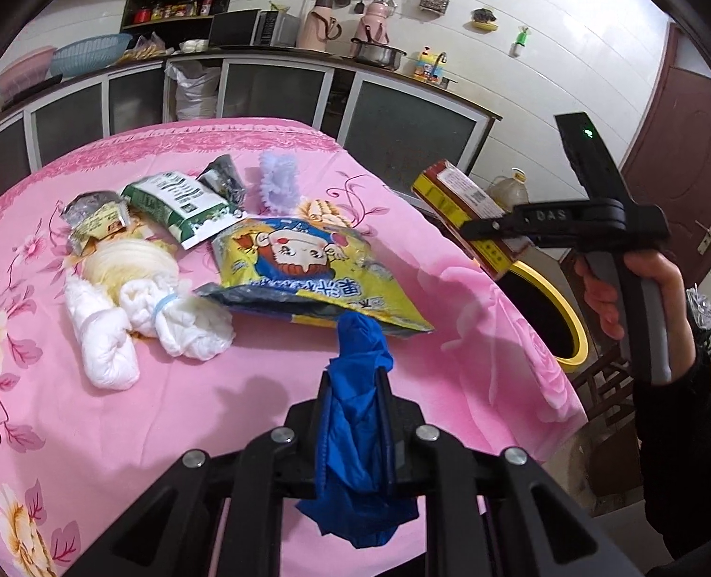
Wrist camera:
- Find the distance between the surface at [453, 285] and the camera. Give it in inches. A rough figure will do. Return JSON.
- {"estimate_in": 12}
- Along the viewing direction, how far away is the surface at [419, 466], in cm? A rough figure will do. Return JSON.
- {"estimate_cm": 6}
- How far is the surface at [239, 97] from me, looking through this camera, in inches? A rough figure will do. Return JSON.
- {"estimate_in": 47}
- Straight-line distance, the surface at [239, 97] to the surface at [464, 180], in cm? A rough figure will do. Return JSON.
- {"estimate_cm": 149}
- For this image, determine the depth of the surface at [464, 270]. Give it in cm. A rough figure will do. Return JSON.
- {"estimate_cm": 34}
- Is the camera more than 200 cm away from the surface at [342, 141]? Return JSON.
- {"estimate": false}
